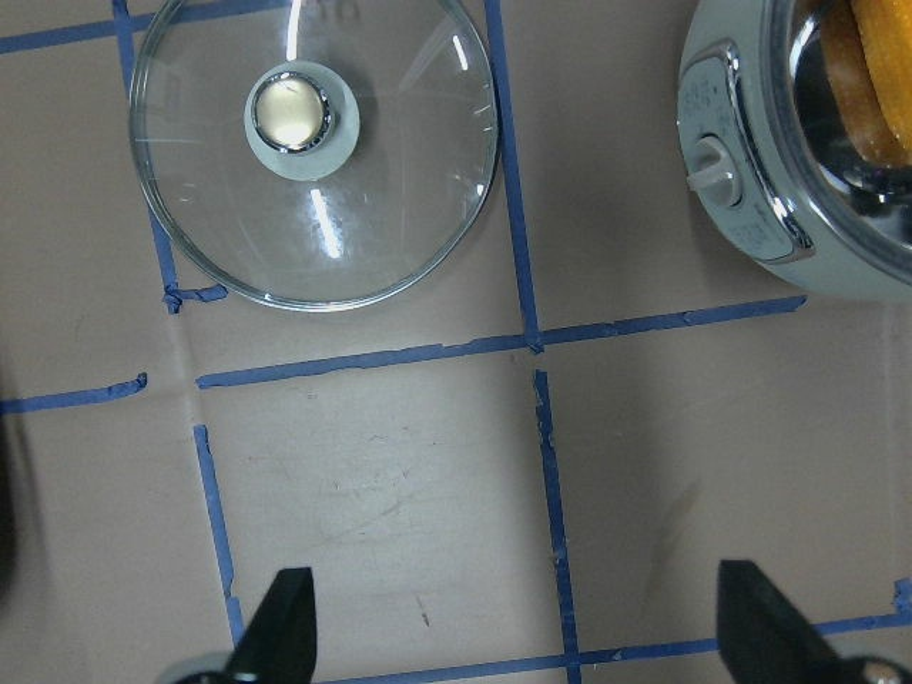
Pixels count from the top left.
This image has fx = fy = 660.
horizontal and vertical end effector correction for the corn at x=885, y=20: right 0.210 m; up 0.206 m
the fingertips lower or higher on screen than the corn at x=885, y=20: lower
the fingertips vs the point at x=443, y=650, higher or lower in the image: higher
